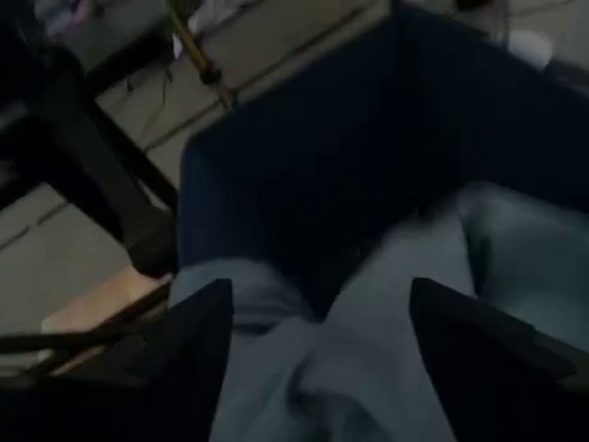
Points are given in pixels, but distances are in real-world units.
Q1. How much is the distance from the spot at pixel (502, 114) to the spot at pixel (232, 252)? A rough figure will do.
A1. roughly 10 in

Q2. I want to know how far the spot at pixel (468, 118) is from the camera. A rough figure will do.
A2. roughly 14 in

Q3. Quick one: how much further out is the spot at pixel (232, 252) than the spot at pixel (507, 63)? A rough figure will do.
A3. roughly 3 in

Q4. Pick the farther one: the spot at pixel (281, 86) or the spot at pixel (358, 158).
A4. the spot at pixel (358, 158)

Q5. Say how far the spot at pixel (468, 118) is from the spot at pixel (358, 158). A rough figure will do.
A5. roughly 5 in

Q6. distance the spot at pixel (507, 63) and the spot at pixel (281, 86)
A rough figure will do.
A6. roughly 8 in

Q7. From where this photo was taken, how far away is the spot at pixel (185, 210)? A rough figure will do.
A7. roughly 14 in

